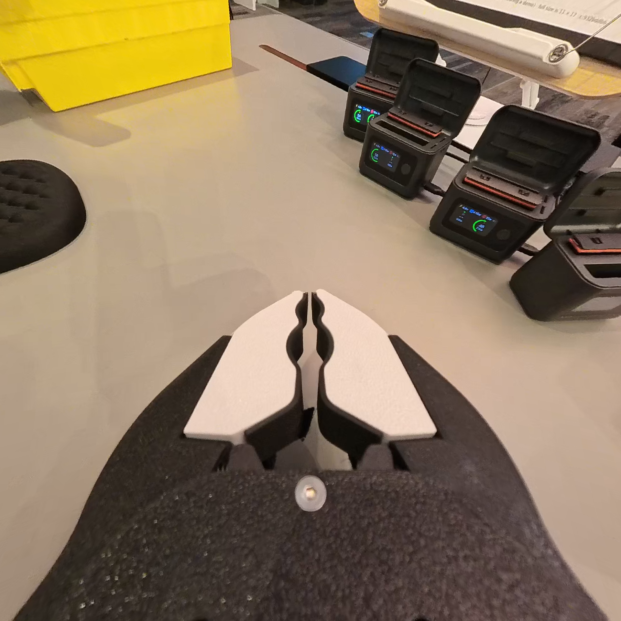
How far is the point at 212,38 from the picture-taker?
1.252ft

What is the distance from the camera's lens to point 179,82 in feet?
1.276

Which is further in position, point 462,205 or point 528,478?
point 462,205

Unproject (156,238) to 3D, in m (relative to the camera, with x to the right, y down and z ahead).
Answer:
(-0.133, -0.062, 0.226)

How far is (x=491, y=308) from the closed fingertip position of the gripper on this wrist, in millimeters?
160

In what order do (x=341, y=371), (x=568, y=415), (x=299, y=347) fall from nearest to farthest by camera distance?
(x=341, y=371)
(x=299, y=347)
(x=568, y=415)

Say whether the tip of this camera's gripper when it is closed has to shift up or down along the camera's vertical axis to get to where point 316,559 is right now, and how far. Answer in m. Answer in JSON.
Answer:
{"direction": "down", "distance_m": 0.048}

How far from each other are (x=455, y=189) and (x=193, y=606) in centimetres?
26.4

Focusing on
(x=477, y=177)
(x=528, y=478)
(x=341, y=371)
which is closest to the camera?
(x=341, y=371)

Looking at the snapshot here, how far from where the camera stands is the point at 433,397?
0.072 m

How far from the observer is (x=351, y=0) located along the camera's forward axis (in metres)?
3.481

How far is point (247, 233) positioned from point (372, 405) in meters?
0.205

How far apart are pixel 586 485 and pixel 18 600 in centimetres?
28.7

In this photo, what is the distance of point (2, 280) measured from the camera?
19.4 centimetres

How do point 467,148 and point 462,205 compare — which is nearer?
point 462,205

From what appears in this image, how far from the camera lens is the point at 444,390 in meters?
0.075

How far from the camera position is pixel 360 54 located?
506 millimetres

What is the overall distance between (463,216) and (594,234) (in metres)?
0.083

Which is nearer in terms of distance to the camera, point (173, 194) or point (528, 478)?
point (528, 478)

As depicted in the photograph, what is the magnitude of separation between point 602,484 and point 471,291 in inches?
5.46

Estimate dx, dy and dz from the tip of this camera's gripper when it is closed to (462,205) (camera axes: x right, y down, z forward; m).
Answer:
(0.127, -0.079, 0.074)

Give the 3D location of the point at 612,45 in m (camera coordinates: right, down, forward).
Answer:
(0.242, -0.212, 0.208)

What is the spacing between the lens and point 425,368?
0.082m

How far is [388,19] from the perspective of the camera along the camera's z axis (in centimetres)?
30.0

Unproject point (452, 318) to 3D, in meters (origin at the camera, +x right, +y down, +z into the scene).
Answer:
(0.110, 0.006, 0.202)

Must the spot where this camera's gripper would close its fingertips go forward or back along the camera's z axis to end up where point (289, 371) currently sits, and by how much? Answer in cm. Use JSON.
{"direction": "back", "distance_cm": 6.4}

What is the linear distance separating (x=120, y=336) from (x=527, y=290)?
0.303m
